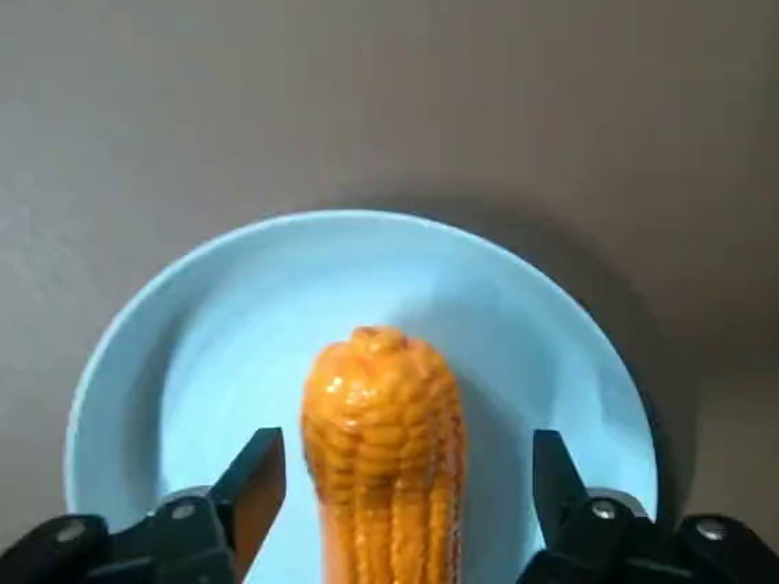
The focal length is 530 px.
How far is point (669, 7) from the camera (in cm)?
15.4
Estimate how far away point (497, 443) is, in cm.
17.9
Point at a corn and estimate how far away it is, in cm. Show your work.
Pixel: (383, 448)
Edge pixels: (305, 455), (465, 455)
Span in pixels = 465 - 305 = 160 px
Actual span ≈ 4.4 cm
Distance from the camera = focal length × actual span / span in pixels = 530 × 4.4 / 160 = 14.6 cm
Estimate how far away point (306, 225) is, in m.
0.159
